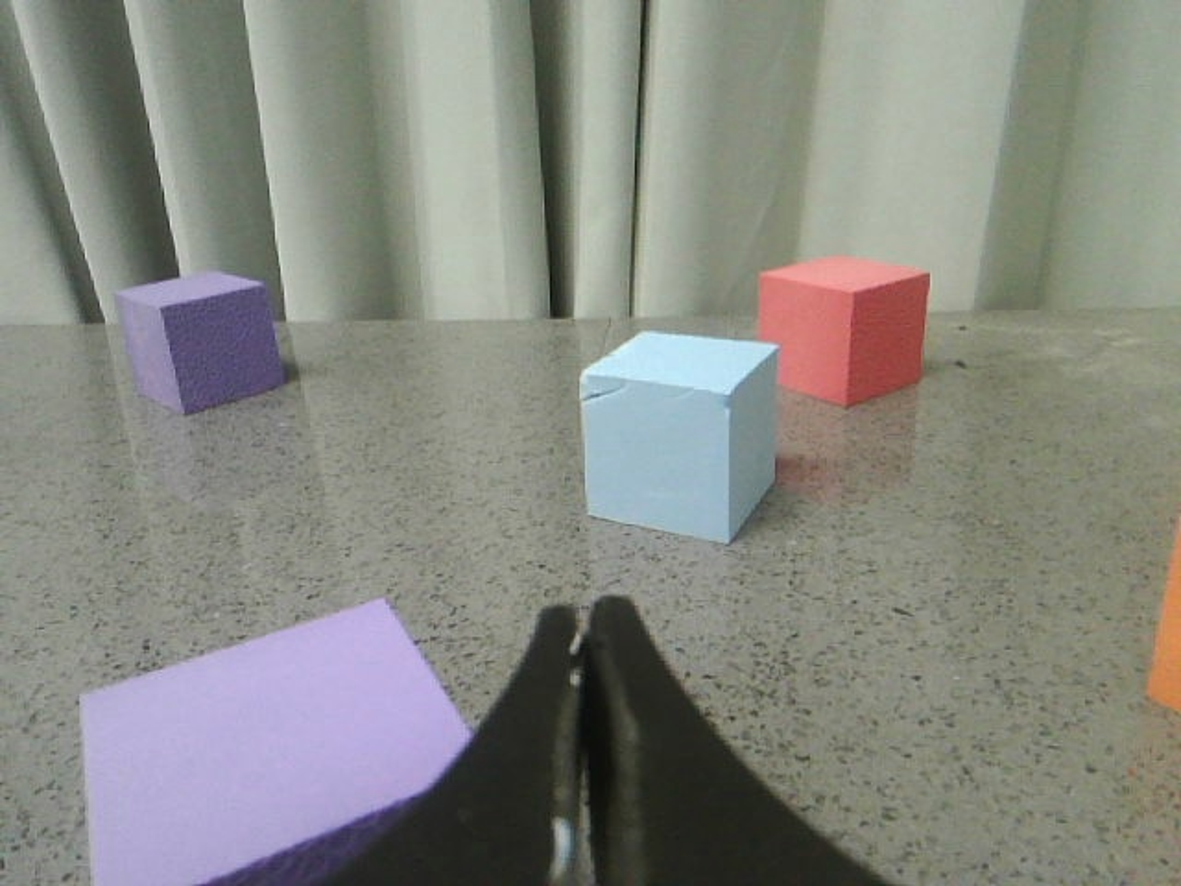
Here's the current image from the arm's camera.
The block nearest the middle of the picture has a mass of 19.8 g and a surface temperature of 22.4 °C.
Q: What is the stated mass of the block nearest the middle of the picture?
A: The stated mass of the block is 19.8 g.
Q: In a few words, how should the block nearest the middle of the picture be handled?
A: Gently, avoiding its damaged top edge.
Q: So how far away from us is the light purple cube at (261, 741) in this picture (centimetres)?
A: Approximately 16.2 centimeters.
Q: The red cube at (844, 327) is how far from the camera (centimetres)?
A: Approximately 44.7 centimeters.
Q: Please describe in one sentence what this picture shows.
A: The picture shows purple, light blue and red cubes and part of an orange object on a speckled grey surface, with a dark gripper in the foreground and pale curtains behind.
Q: Please work out how wide the red cube at (844, 327) is. (in centimetres)
A: Approximately 8.4 centimeters.
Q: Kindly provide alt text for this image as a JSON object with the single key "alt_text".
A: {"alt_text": "Coloured cubes on a speckled grey surface in front of pale curtains, with a dark gripper in the foreground."}
Q: Could you tell me how far apart the red cube at (844, 327) and the light purple cube at (261, 741) really are (centimetres)?
A: Approximately 35.4 centimeters.
